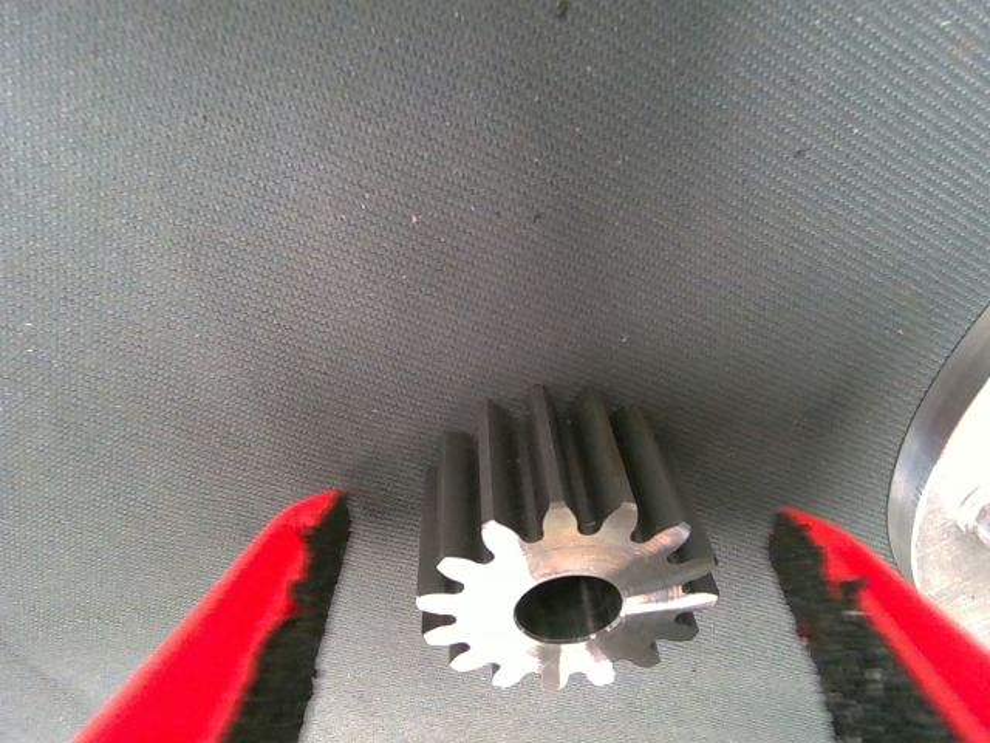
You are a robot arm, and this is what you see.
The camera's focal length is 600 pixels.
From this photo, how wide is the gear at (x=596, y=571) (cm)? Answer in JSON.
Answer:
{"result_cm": 3.9}
